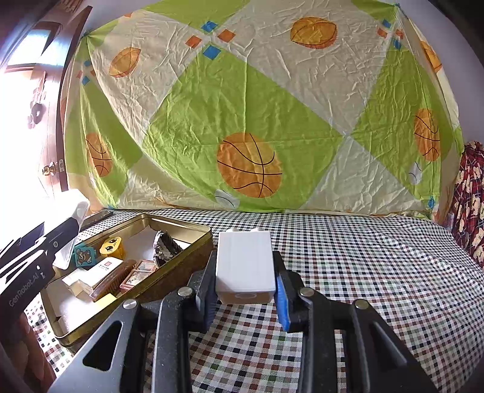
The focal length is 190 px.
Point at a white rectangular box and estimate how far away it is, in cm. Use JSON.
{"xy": [244, 265], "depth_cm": 9.6}
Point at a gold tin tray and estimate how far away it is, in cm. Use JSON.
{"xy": [187, 252], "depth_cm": 24.0}
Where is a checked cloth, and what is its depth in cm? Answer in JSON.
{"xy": [363, 272], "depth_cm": 23.9}
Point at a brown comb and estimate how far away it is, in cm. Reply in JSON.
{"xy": [114, 280], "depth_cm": 19.5}
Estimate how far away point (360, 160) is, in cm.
38.4
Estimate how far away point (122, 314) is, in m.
0.056
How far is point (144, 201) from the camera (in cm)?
52.7
